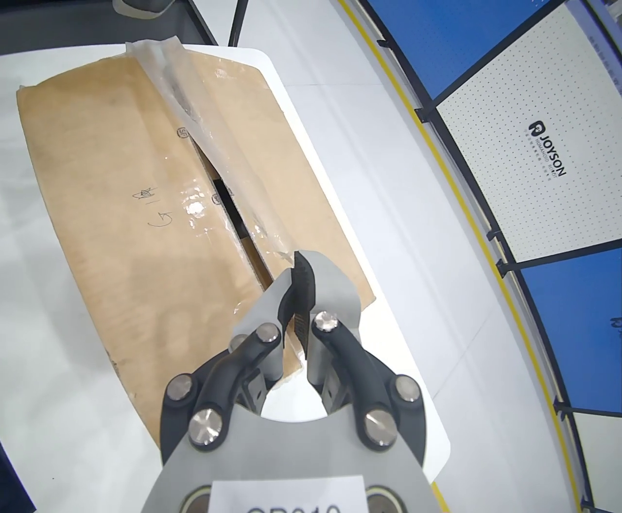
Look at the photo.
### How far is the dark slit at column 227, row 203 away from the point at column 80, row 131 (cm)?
12.8 cm

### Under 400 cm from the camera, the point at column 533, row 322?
yes

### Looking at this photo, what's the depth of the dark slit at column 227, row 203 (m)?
0.215 m

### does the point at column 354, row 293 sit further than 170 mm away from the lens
no

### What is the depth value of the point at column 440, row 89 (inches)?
69.8 in

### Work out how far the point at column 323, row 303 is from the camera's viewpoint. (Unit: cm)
9.4 cm

